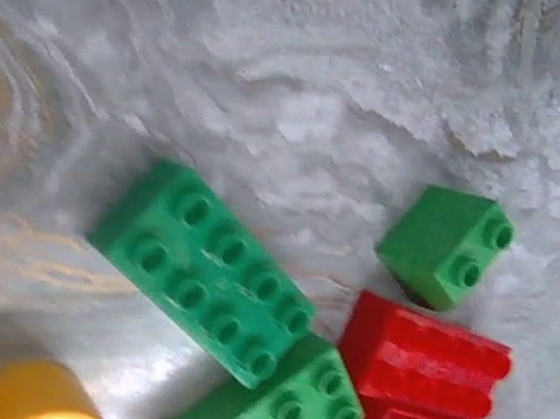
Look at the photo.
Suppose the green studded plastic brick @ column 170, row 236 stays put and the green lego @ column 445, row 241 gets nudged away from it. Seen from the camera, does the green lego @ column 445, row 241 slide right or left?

Right

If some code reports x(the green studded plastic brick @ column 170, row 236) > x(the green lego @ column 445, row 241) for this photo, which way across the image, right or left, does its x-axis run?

Left

